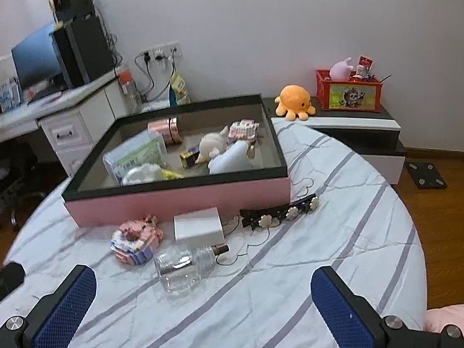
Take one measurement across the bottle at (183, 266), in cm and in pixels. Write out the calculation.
Actual span ≈ 5.9 cm
Endpoints: (157, 274), (216, 257)
Apparent span = √((216 − 157)² + (274 − 257)²) = 61 px
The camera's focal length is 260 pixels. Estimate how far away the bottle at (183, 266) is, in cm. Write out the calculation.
Distance = focal length × actual span / apparent span = 260 × 5.9 / 61 = 25.1 cm
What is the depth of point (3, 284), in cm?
12.2
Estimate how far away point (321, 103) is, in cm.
116.9
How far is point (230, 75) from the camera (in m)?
1.333
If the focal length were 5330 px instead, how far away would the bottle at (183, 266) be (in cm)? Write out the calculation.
Distance = focal length × actual span / apparent span = 5330 × 5.9 / 61 = 515.5 cm
